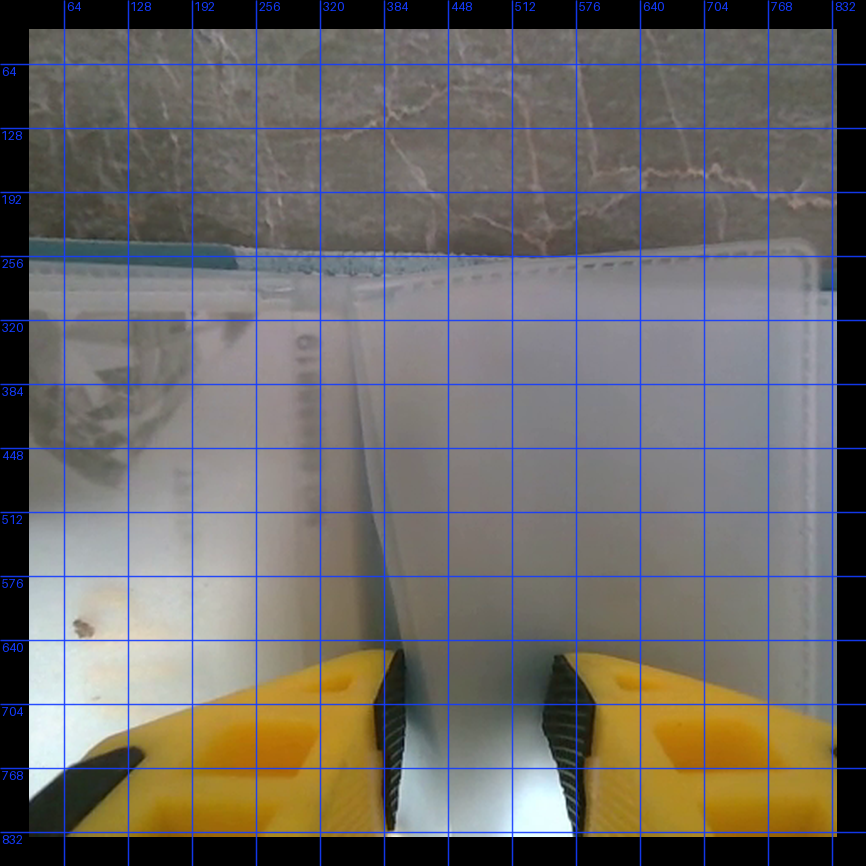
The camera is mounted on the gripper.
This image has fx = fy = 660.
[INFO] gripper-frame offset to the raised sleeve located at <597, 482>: Right by 0.5 in, then up by 1.2 in, then forward by 0.0 in.
